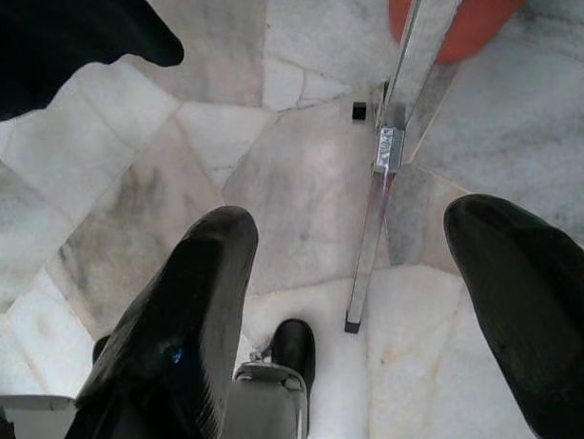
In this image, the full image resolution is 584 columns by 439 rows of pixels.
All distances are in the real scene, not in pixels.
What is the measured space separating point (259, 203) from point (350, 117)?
22.3 cm

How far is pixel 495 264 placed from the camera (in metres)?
0.079

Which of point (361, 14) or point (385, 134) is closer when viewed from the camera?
point (385, 134)

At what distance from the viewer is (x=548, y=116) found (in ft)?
2.121

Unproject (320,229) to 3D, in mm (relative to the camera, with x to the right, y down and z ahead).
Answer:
(49, 18, 664)

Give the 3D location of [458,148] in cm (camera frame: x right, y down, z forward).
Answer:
(28.6, -12.2, 65.4)

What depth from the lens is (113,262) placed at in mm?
703

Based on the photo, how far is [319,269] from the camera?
2.149 feet

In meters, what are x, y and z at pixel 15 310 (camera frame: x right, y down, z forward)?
(-0.516, 0.170, 0.716)

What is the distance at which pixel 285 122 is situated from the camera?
0.698 metres

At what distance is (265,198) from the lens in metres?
0.685

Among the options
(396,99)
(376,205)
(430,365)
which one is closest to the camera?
(396,99)

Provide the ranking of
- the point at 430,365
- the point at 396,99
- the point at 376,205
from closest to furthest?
the point at 396,99
the point at 376,205
the point at 430,365

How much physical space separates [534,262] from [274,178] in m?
0.630

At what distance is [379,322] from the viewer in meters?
0.633

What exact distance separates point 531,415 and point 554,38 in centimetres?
79.7

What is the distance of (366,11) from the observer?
700 millimetres

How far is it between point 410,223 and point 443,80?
0.848 ft

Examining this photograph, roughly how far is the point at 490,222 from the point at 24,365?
0.855 meters

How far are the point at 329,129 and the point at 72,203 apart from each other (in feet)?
1.663

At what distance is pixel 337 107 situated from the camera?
687mm

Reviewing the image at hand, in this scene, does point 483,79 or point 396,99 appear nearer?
point 396,99

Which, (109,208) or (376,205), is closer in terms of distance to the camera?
(376,205)
